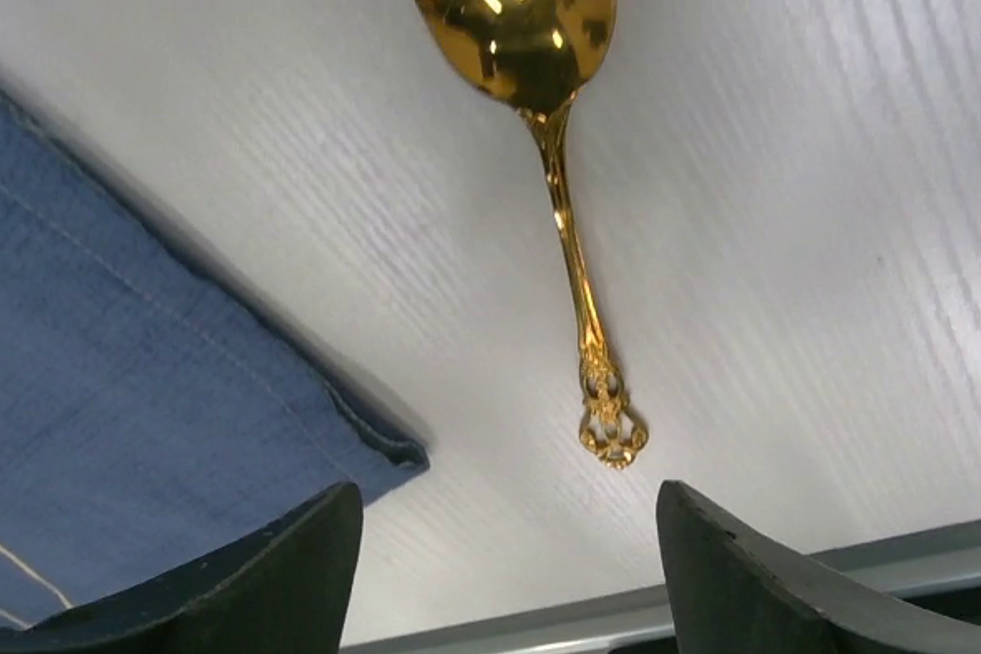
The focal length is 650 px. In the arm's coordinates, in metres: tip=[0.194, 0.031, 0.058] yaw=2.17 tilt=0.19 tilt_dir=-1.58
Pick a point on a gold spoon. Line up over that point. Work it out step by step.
Gold spoon: pixel (527, 52)
Spot straight below the gripper: (537, 360)
Error right in the image ≈ -0.002 m
Error up in the image ≈ 0.082 m
Image right, in the arm's axes = (cos(yaw), sin(yaw)) = (cos(2.17), sin(2.17)) = (-0.564, 0.826)
Image up, in the arm's axes = (-sin(yaw), cos(yaw)) = (-0.826, -0.564)
Move = error right × image right + error up × image up = -0.002 × (-0.564, 0.826) + 0.082 × (-0.826, -0.564) = (-0.067, -0.048) m
Goal = tip + move = (0.194, 0.031) + (-0.067, -0.048) = (0.127, -0.017) m
Distance to move = √((-0.067)² + (-0.048)²) = 0.082 m
Lined up before moving (within 0.02 m)? 0.082 ≥ 0.02, so no
